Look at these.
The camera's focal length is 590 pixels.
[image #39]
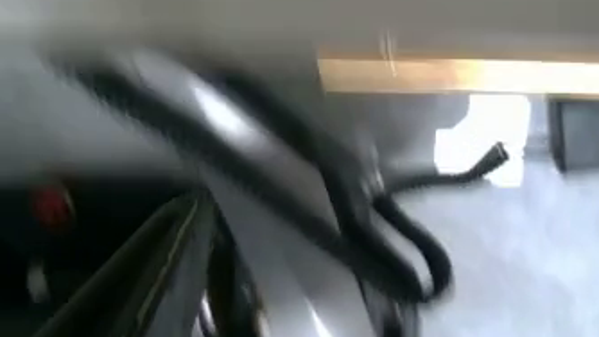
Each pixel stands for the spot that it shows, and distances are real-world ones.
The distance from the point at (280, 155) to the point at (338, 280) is 0.122 metres.
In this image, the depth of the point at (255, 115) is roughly 0.453 metres.
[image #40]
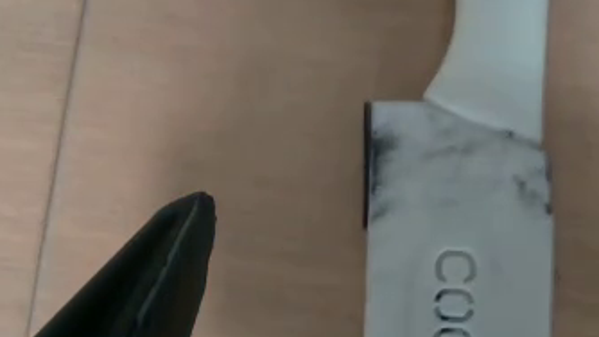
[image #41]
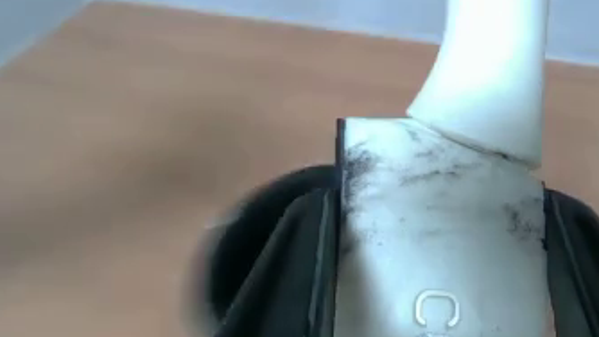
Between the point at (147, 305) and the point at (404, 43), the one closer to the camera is the point at (147, 305).
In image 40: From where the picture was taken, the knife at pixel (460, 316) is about 0.121 metres away.
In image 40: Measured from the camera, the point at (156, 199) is 0.153 metres away.
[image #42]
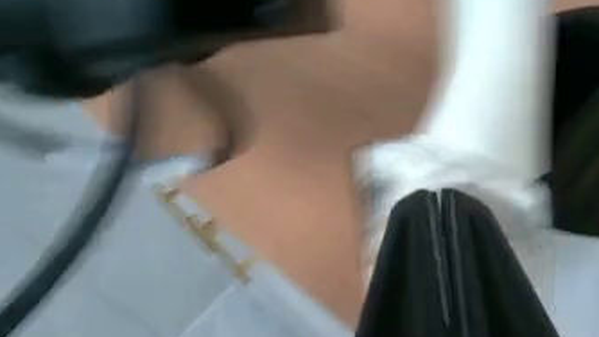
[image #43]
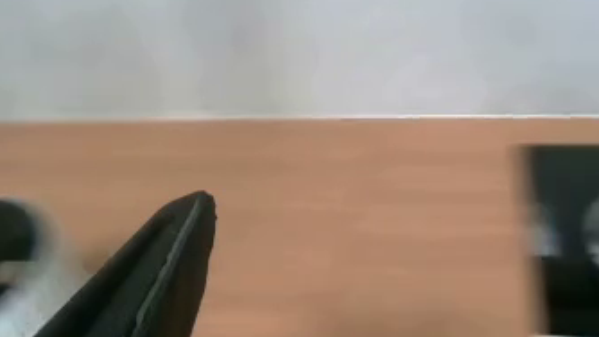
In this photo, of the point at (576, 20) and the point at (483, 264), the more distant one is the point at (576, 20).
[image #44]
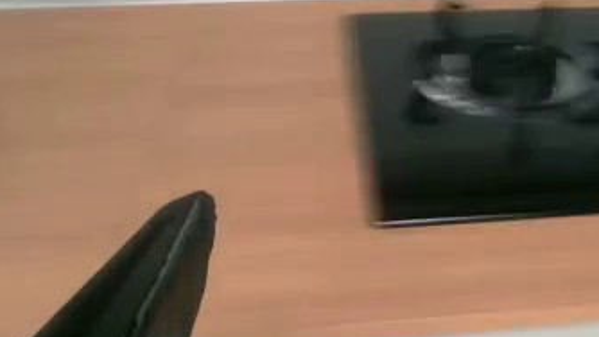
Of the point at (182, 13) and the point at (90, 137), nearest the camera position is the point at (90, 137).
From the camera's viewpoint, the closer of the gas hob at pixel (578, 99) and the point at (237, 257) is the point at (237, 257).
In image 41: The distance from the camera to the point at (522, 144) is 0.141 metres.
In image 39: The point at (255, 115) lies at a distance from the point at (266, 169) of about 0.041 metres.
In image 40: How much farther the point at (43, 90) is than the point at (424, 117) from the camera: 0.035 metres.
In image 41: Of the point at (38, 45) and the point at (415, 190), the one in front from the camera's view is the point at (415, 190).
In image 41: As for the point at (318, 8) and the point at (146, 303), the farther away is the point at (318, 8).
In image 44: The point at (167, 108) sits 0.583 metres from the camera.
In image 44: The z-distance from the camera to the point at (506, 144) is 0.487 metres.
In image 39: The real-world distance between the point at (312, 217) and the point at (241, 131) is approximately 0.084 metres.
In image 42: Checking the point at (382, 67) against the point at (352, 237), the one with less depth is the point at (352, 237).
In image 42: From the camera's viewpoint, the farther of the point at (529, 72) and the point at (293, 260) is the point at (293, 260).
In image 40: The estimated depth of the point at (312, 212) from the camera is 0.145 metres.
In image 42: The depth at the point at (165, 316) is 1.496 metres.
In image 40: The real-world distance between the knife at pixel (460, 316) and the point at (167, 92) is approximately 0.092 metres.
